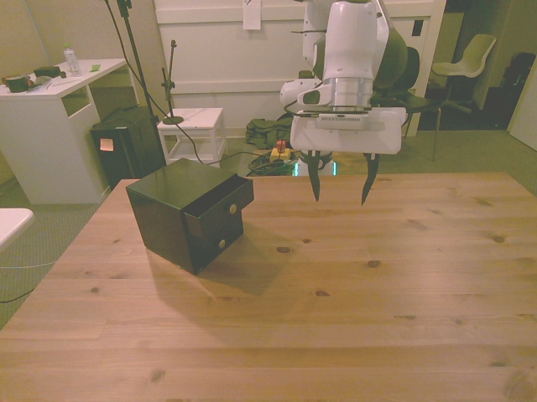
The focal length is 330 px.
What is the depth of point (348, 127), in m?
0.59
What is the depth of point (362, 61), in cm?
54.0
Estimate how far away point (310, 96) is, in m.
0.58
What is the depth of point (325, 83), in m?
0.57
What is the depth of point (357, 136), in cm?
58.3
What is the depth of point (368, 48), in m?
0.54
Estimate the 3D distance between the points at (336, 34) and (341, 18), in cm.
2.4
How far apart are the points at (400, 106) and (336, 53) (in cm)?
14.2
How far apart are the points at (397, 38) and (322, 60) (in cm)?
15.1
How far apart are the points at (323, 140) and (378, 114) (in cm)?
10.4
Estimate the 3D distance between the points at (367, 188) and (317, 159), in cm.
10.6
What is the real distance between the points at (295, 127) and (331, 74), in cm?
11.1
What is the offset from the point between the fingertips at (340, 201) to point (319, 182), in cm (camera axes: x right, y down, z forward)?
-4.2, -3.7, -0.6
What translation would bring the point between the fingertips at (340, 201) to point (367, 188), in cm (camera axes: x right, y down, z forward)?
4.2, -2.5, -3.3
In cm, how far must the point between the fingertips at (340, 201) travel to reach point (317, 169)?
7.7
